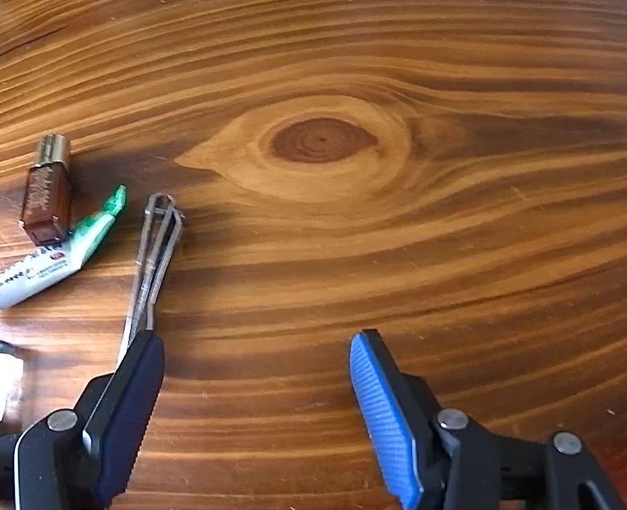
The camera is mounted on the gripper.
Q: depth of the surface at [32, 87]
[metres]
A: Approximately 0.219 metres.
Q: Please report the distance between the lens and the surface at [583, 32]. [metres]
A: I'd estimate 0.210 metres.
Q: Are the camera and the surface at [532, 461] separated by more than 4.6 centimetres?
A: yes
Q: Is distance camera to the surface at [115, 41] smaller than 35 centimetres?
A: yes
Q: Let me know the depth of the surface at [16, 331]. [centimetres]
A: Depth: 15.3 centimetres.
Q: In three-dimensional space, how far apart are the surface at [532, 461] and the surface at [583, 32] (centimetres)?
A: My estimate is 27.3 centimetres.
